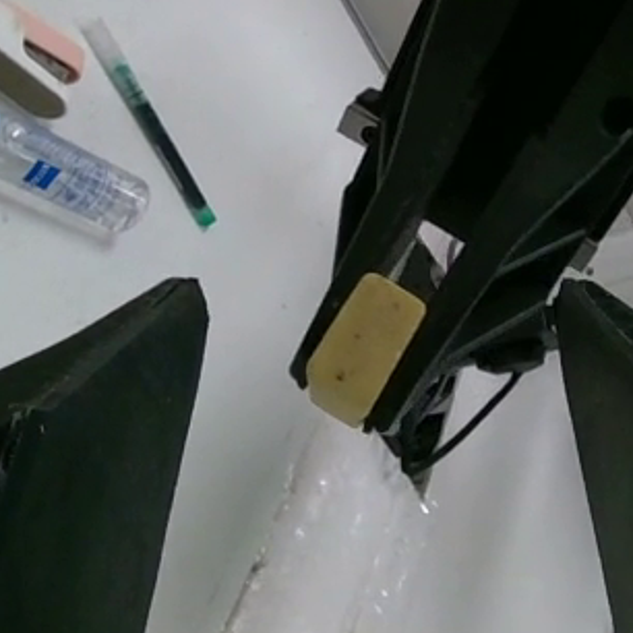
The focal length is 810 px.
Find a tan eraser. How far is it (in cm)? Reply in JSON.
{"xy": [363, 348], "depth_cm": 15.4}
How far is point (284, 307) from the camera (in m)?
0.563
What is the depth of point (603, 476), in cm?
11.3
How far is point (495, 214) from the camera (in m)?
0.165
